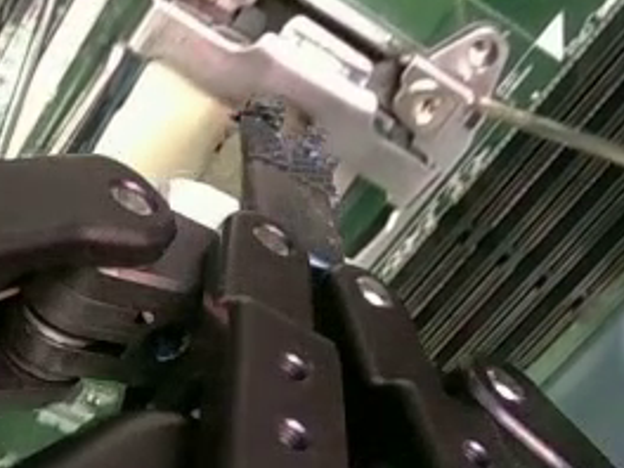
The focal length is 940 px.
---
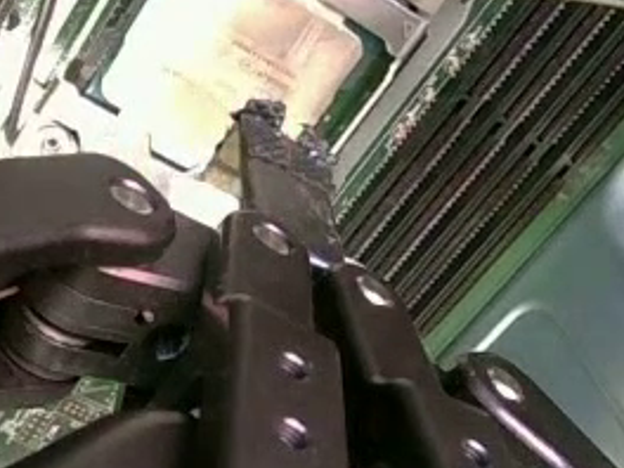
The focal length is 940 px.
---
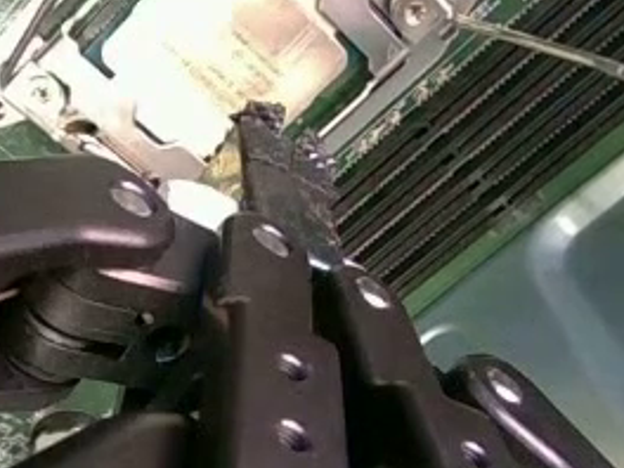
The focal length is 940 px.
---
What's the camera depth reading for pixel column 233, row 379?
3.5in

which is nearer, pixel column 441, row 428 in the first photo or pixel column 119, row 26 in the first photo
pixel column 441, row 428 in the first photo

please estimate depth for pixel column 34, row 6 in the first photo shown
6.0in

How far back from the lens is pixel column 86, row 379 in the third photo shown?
4.6in

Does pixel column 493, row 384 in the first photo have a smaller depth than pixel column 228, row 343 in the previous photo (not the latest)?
no

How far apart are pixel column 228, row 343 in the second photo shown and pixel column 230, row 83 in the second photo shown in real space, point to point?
4.3in

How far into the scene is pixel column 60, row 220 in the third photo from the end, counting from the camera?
3.9in

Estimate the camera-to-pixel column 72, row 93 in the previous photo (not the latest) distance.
7.4in

